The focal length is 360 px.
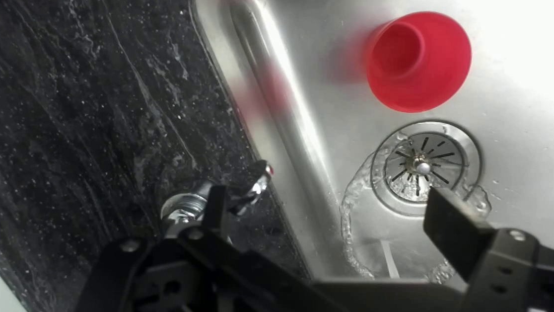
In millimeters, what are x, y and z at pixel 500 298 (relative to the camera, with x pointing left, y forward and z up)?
(-50, 84, -32)

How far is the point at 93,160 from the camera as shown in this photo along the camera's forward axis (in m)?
0.28

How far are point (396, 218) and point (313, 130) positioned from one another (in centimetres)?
15.2

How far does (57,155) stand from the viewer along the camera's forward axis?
0.808 feet

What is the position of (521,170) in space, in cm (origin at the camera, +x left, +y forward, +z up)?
(-26.0, 39.9, -1.6)

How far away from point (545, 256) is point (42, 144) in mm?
271

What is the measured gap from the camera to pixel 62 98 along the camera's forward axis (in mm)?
263

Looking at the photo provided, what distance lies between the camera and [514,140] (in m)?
0.39

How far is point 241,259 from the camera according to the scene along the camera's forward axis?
9.5 centimetres

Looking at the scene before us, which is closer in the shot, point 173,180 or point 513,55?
point 173,180

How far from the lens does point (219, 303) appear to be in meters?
0.10

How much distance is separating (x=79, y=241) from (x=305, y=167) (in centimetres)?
22.5

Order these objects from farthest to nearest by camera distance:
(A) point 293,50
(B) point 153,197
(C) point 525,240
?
(A) point 293,50 → (B) point 153,197 → (C) point 525,240

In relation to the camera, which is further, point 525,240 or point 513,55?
point 513,55

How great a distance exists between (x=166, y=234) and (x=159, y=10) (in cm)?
14.8

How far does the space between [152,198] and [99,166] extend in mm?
47

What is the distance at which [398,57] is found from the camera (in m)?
0.36

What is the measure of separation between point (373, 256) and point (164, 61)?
13.08 inches

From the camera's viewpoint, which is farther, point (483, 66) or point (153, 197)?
point (483, 66)

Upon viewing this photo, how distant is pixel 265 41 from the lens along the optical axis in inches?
13.56

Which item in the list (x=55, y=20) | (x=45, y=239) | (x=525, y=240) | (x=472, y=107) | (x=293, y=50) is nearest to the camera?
(x=525, y=240)

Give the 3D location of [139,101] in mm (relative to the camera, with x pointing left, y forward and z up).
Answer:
(98, 257, 39)

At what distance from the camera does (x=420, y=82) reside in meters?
0.34
